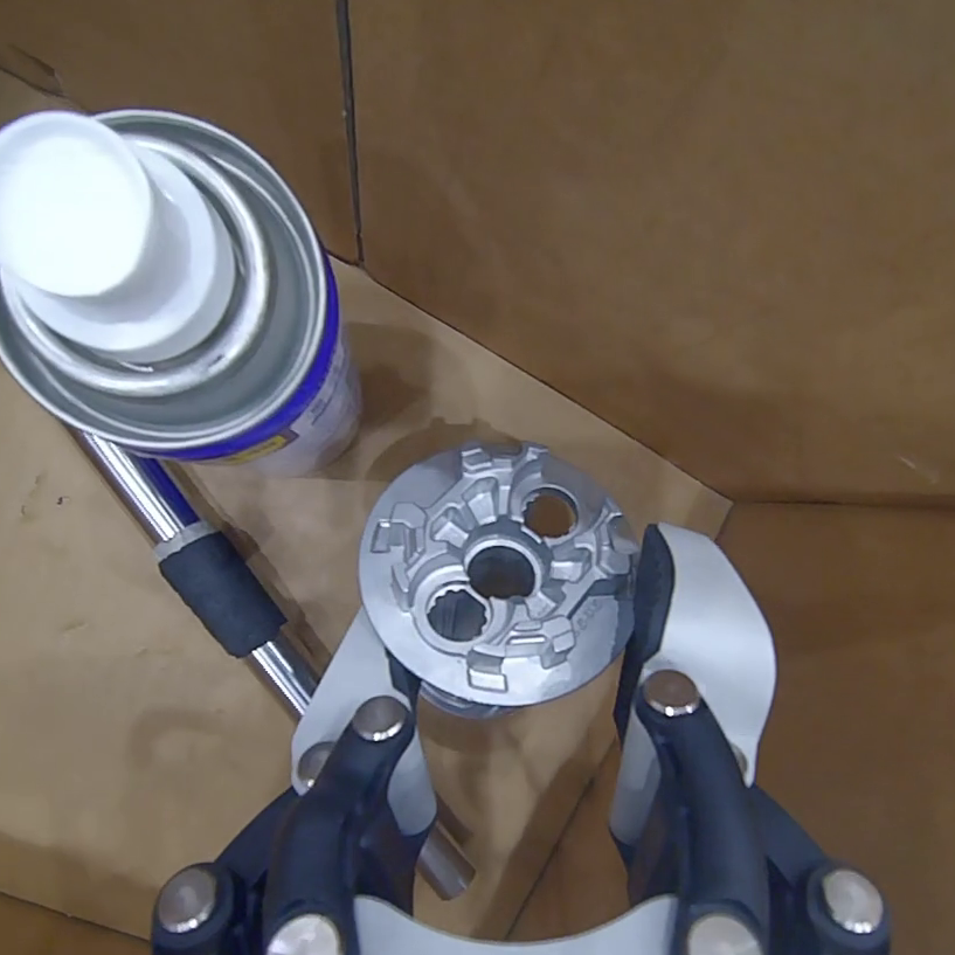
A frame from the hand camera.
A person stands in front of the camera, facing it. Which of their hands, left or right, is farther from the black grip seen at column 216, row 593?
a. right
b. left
b
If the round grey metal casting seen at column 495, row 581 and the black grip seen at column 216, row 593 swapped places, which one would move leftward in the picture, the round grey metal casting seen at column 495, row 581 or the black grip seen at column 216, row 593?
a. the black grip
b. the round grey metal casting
b
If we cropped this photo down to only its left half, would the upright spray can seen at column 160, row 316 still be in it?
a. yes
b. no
a
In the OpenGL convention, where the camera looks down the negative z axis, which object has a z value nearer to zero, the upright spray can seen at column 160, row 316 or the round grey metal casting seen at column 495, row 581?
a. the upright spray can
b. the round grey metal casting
a
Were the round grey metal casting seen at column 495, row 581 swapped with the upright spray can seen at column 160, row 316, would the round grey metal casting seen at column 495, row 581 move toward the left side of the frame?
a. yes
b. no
a
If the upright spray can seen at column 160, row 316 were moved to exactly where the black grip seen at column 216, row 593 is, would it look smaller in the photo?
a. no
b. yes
b
